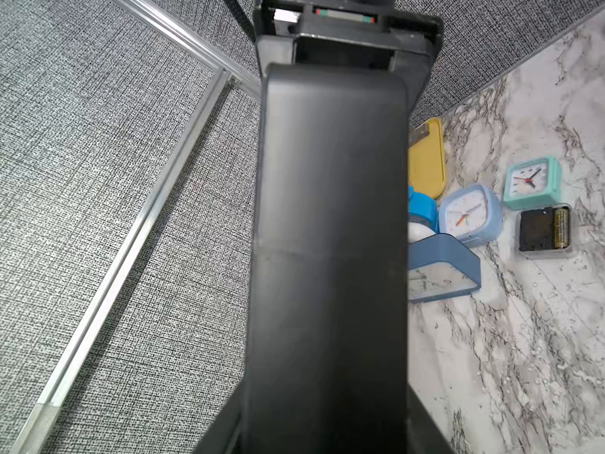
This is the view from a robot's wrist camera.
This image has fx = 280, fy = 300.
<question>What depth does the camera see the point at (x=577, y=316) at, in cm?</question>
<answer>29.8</answer>
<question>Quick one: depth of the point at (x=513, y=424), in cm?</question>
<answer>31.2</answer>
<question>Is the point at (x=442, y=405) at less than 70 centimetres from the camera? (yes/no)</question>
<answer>yes</answer>
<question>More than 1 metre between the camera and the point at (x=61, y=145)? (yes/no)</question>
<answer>no</answer>
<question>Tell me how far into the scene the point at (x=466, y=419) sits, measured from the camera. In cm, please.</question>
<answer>35.5</answer>
